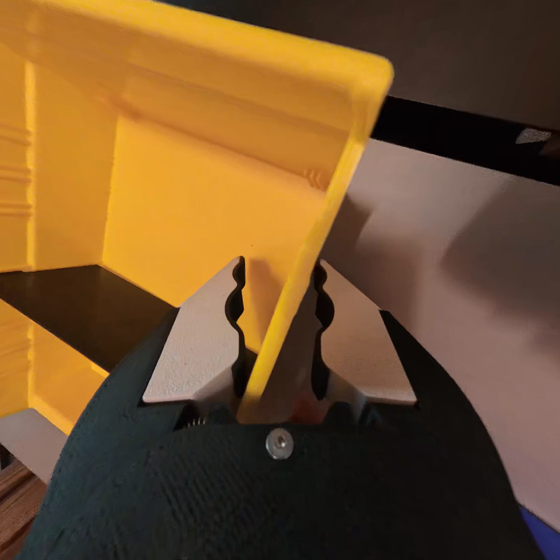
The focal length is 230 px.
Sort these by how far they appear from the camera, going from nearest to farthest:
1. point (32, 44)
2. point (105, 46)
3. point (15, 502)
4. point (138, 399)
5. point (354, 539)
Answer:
1. point (354, 539)
2. point (138, 399)
3. point (105, 46)
4. point (32, 44)
5. point (15, 502)

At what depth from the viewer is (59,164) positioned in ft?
0.524

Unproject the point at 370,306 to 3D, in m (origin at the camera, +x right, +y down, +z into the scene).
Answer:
(0.036, 0.010, 0.093)

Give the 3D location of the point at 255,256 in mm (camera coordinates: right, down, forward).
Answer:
(-17, -16, 164)

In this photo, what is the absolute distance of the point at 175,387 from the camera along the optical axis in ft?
0.211

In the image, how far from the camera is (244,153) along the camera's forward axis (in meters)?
0.146

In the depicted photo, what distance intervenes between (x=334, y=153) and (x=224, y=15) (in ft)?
0.443

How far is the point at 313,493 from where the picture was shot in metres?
0.043

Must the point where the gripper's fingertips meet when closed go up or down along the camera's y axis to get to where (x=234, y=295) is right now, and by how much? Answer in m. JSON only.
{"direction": "down", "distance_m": 0.021}

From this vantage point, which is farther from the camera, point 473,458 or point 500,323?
point 500,323

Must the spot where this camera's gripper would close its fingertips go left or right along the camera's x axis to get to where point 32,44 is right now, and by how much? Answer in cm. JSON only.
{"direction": "left", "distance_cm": 11.3}

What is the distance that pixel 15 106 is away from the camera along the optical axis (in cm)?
13.3

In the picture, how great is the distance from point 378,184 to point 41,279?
236 millimetres

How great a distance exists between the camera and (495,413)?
140mm

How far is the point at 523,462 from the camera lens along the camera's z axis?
0.459 feet

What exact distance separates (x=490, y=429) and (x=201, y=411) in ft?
0.580

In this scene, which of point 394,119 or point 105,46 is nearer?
point 105,46

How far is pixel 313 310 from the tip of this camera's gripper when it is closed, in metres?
0.045

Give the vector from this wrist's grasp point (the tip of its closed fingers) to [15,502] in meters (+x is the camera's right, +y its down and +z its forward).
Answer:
(-0.637, 0.549, 0.412)

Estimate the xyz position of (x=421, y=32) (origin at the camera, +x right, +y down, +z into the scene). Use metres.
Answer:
(0.069, -0.122, 0.116)

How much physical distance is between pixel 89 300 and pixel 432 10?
259 mm

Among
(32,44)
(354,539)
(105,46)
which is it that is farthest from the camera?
(32,44)

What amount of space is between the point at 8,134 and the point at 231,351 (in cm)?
18.6

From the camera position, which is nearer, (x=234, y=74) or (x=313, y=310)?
(x=234, y=74)

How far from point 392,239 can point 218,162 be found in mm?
122

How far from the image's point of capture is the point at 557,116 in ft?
0.348

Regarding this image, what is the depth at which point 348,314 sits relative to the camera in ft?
0.293
